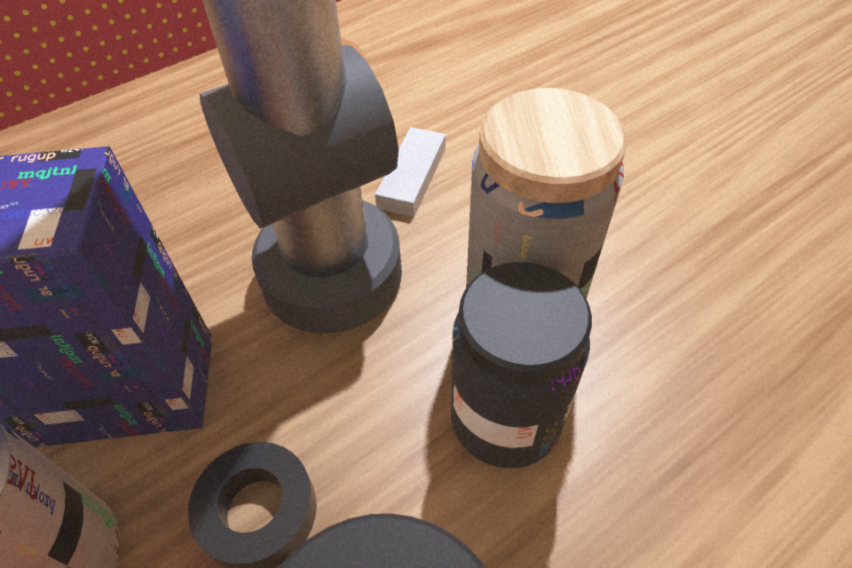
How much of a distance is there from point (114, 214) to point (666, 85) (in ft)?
1.50

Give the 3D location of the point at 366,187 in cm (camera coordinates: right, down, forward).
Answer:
(-4.5, -7.2, 47.2)

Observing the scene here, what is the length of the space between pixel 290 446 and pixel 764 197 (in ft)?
1.22

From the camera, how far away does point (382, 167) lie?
325 mm

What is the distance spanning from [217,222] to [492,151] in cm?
25.5

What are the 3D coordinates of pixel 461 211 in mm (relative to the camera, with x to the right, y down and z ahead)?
(25, -52, 455)

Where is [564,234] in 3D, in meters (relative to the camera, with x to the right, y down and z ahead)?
(0.062, -0.022, 0.282)

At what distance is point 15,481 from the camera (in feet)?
0.78

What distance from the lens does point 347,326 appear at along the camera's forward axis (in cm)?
38.7

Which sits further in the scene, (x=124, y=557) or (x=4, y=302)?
(x=124, y=557)

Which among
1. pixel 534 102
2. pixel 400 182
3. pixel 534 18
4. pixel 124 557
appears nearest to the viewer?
pixel 534 102

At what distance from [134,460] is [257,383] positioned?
3.00 inches

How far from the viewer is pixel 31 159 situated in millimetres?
267

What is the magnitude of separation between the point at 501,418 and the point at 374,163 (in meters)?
0.14

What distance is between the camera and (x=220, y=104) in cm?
28.7

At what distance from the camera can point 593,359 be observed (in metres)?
0.38

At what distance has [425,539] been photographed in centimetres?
19.1

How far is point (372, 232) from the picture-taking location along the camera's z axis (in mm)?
398

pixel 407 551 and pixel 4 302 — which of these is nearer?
pixel 407 551

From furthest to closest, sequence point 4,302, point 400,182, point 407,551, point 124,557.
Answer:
point 400,182, point 124,557, point 4,302, point 407,551

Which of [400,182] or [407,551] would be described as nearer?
[407,551]

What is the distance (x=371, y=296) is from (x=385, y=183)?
0.11 m

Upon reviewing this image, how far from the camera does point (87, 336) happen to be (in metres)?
0.28
